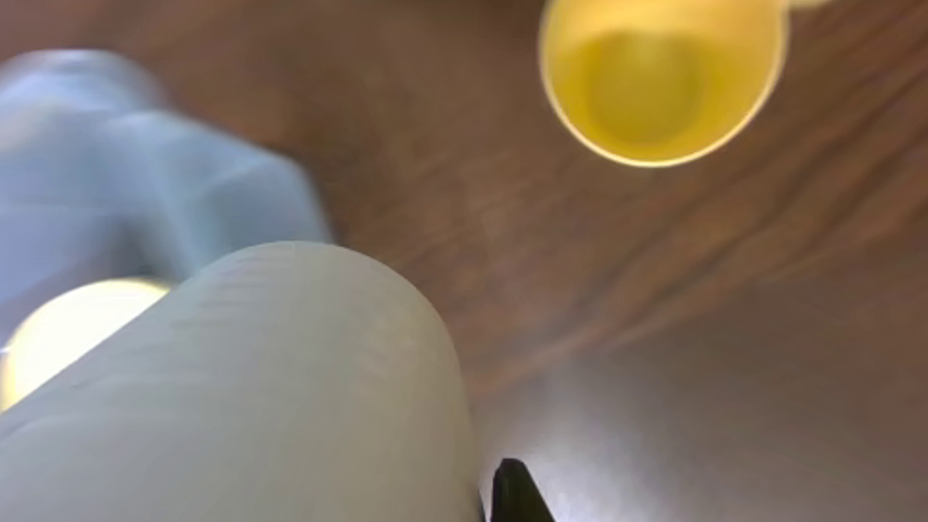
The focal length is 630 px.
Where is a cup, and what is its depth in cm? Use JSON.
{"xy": [663, 22], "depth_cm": 26.6}
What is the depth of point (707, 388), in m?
0.289
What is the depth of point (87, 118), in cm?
20.2
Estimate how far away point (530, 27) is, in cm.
28.7
